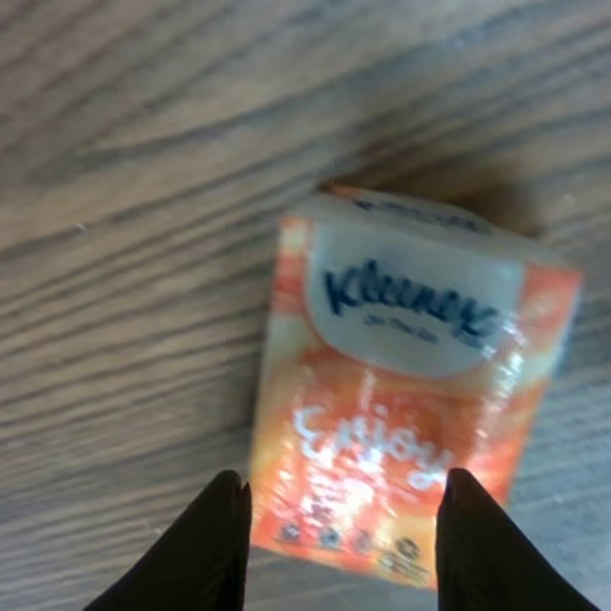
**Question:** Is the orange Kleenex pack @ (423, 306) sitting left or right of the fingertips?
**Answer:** Right.

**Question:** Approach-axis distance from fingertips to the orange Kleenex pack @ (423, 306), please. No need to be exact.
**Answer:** 1cm.

